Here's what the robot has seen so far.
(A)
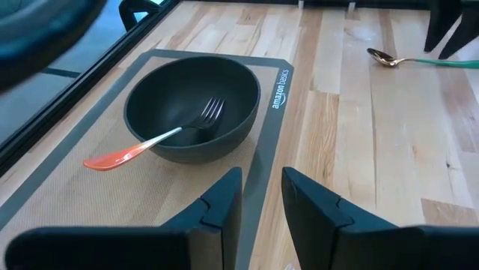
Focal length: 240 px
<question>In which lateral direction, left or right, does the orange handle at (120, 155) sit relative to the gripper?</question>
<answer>left</answer>
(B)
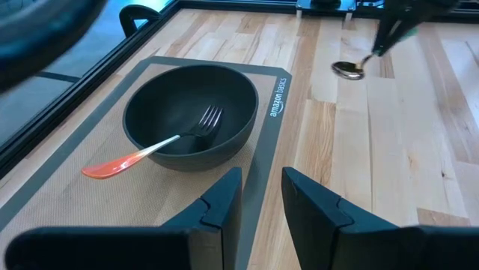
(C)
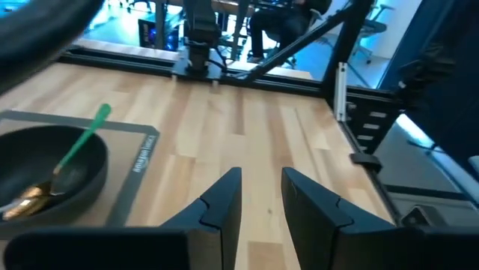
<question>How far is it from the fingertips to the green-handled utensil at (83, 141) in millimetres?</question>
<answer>approximately 297 mm</answer>
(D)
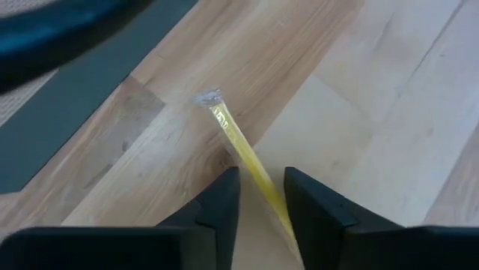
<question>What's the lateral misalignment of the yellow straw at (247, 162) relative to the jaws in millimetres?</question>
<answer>8 mm left</answer>
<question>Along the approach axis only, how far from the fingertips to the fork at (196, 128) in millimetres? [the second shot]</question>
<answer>approximately 204 mm</answer>
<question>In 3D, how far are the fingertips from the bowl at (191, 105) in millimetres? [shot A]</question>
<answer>approximately 242 mm</answer>
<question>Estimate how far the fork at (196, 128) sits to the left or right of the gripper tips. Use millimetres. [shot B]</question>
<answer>69 mm left</answer>
